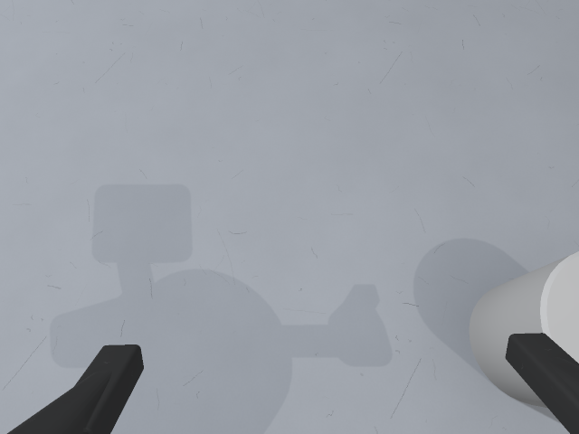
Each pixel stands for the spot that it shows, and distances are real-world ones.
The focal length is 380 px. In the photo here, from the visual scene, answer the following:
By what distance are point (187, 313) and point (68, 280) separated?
0.07 meters

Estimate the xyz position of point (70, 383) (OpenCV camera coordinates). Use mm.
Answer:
(-104, 79, 179)

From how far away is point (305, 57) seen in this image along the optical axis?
0.24 metres

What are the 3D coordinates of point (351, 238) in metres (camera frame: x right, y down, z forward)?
(0.032, 0.011, 0.196)

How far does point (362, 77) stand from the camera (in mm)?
233

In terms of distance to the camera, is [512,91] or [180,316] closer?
[180,316]

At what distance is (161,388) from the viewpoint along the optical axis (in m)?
0.18

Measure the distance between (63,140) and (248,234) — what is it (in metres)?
0.13

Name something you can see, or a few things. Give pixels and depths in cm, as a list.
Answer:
- cylinder (526, 313): 12.8 cm

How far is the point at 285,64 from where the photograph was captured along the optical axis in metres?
0.24

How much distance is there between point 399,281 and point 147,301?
0.13 meters

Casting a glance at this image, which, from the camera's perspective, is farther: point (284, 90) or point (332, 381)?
point (284, 90)

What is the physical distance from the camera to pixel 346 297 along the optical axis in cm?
18.6

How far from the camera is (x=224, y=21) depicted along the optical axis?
258 millimetres

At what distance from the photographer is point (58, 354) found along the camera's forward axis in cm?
18.4

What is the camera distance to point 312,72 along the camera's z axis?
0.24 metres

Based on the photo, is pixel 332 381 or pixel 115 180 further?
pixel 115 180

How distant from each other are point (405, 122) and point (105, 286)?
0.19 m
